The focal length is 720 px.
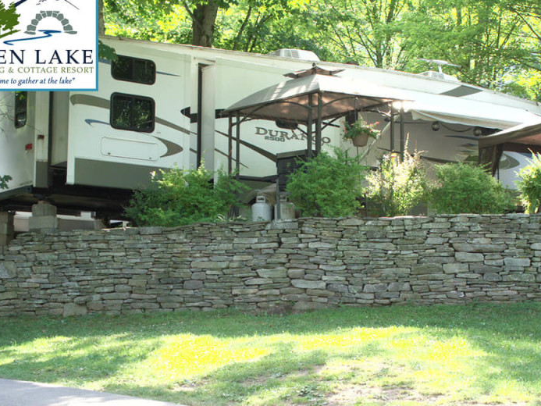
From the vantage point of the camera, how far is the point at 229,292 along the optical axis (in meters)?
11.1

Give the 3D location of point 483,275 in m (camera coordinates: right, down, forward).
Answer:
(3.04, 1.03, 10.33)

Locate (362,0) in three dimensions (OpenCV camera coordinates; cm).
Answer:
(347, -763, 2713)

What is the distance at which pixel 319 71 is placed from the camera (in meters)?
12.7

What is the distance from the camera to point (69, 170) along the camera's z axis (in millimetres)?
11571

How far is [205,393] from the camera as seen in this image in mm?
6360

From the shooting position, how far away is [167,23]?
21.7 meters

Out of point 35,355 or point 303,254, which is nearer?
point 35,355

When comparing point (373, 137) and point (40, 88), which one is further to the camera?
point (373, 137)

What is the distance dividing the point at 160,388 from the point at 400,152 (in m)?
7.22

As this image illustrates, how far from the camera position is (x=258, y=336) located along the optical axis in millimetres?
8858

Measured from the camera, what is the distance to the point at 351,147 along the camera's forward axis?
14.0m

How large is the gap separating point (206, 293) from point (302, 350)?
372 cm

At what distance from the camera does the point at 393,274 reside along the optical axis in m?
10.5

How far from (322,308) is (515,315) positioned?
2.69 metres

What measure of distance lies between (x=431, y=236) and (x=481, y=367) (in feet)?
13.3

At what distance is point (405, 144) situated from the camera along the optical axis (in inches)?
514

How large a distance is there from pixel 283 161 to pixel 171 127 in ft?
7.32

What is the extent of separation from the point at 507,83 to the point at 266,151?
13.2 meters

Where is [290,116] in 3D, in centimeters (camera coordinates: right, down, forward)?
(37, -165, 1378)

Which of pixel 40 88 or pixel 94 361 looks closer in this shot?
pixel 94 361

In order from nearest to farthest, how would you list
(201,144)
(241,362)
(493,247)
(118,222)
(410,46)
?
(241,362), (493,247), (201,144), (118,222), (410,46)

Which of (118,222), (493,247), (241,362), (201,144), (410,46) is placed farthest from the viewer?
(410,46)
